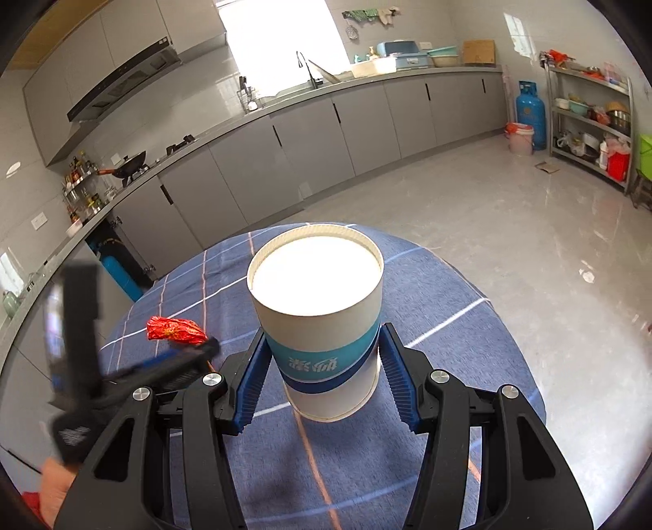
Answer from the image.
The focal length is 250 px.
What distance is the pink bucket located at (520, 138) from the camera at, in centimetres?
145.8 cm
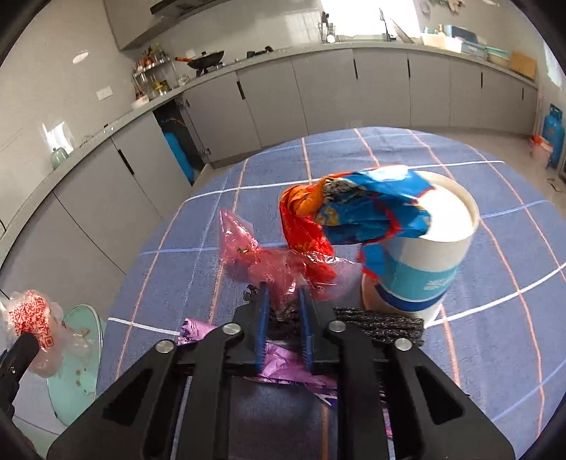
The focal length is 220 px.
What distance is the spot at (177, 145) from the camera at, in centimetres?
138.4 cm
